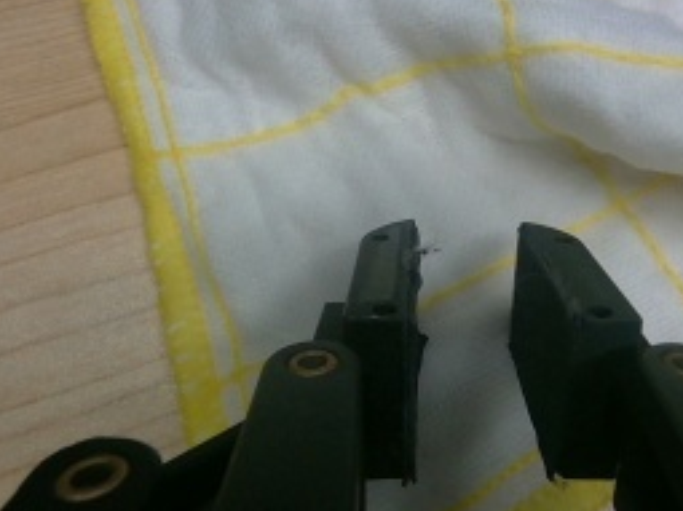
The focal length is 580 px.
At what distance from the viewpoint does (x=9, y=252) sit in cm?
12.1

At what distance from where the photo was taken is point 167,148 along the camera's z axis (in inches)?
5.05

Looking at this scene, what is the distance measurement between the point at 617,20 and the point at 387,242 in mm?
68

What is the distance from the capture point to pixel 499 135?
0.127 meters

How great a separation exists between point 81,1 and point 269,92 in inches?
2.07

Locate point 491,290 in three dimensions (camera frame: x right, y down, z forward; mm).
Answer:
(29, 7, 110)

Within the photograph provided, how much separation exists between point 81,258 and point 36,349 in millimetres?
19

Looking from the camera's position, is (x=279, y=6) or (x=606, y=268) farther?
(x=279, y=6)

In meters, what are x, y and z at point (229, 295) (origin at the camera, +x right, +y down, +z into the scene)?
(-0.021, 0.008, 0.115)

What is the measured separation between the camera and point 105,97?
13.4 centimetres

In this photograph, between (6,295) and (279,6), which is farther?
(279,6)

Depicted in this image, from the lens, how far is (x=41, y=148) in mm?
130

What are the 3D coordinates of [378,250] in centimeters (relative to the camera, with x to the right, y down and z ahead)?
(0.6, -0.1, 9.0)

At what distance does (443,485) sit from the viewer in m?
0.096

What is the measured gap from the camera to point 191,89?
0.441 feet

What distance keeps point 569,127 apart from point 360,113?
46 millimetres

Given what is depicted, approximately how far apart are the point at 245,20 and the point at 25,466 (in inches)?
4.07

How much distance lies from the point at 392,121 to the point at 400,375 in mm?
70

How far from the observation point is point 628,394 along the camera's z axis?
68 mm

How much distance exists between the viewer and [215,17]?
0.142 metres
